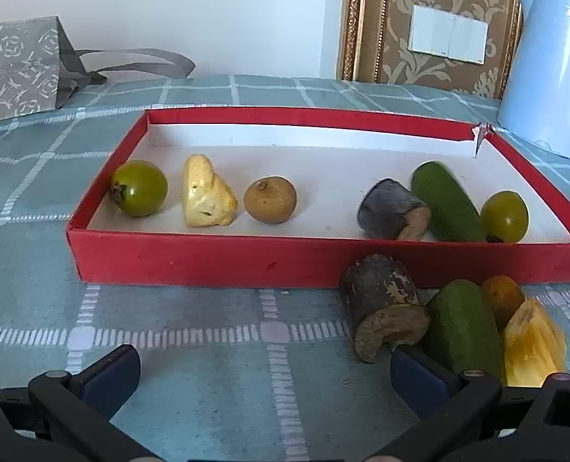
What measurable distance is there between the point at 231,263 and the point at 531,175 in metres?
0.255

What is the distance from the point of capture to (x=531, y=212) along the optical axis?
275 mm

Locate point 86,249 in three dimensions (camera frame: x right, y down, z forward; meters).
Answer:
(-0.094, 0.008, 0.175)

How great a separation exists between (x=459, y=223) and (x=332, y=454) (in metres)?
0.146

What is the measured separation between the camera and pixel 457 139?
0.359 metres

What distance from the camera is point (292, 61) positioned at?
2.402 feet

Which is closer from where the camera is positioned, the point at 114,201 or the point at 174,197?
the point at 114,201

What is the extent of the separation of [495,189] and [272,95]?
29.6cm

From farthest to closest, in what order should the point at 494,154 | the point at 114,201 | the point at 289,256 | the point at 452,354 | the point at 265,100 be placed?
1. the point at 265,100
2. the point at 494,154
3. the point at 114,201
4. the point at 289,256
5. the point at 452,354

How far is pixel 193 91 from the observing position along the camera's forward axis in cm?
48.9

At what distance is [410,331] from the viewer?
161mm

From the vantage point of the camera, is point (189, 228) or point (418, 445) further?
point (189, 228)

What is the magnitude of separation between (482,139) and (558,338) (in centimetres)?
25.9

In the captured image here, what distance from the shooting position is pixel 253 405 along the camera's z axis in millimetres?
146

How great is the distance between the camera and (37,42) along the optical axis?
1.200 ft

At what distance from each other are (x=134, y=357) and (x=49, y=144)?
30.2 cm

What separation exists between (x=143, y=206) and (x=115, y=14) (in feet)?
1.929

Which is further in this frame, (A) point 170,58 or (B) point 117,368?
(A) point 170,58

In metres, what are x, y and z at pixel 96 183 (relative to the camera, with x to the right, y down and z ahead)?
(-0.106, -0.028, 0.210)

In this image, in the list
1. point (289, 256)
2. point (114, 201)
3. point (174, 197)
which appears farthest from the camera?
point (174, 197)

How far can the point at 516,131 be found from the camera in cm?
49.0

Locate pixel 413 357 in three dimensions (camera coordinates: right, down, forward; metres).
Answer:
(0.041, 0.039, 0.118)

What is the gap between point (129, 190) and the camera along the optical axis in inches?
8.79
